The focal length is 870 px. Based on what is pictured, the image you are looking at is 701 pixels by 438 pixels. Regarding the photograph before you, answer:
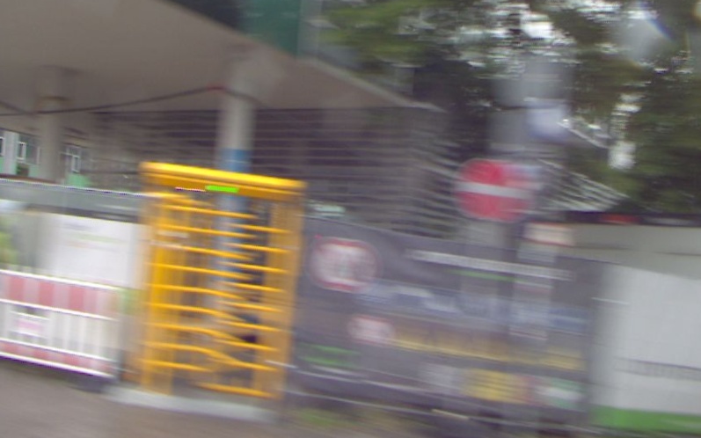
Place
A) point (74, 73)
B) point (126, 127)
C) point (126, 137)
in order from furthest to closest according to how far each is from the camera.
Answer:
point (126, 137)
point (126, 127)
point (74, 73)

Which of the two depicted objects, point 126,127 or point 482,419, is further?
point 126,127

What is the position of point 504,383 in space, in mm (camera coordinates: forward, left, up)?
(9326, -1670, -1710)

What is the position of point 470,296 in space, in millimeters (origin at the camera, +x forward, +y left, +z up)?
(9252, -1283, -807)

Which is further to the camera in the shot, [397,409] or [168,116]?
[168,116]

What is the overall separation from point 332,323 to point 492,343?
188cm

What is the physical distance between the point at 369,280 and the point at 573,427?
2898 mm

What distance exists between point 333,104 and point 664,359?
9270 millimetres

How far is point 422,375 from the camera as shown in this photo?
921cm

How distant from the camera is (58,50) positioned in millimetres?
15052

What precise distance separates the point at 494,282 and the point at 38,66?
1069cm

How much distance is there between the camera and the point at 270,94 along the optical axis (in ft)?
55.8

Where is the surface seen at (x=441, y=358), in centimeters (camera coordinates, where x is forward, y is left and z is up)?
(923, -97, -144)

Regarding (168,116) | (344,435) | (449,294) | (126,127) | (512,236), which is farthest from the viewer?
(126,127)

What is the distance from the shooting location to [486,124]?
11.5m

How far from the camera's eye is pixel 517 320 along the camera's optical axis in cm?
934

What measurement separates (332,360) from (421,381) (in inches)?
39.2

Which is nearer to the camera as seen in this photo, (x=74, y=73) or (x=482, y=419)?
(x=482, y=419)

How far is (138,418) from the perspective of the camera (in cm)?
770

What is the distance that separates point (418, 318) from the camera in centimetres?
922

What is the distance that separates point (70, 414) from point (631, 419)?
6039 mm

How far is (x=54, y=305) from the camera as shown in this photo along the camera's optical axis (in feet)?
29.8

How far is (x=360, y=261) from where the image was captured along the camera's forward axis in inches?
363
